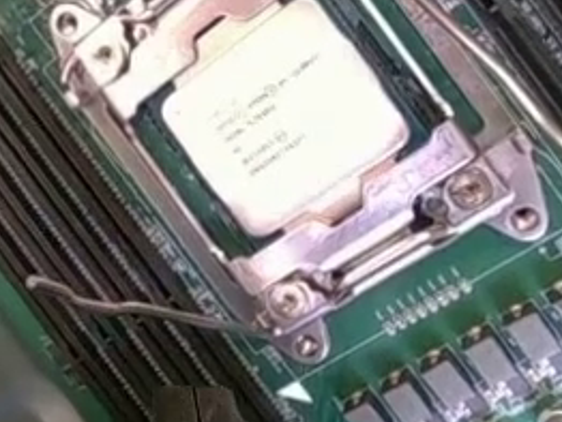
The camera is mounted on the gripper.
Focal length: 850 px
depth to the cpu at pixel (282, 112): 187 mm
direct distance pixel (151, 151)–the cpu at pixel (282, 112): 34 mm
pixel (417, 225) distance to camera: 192 mm
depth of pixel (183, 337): 211 mm
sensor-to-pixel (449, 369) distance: 196 mm
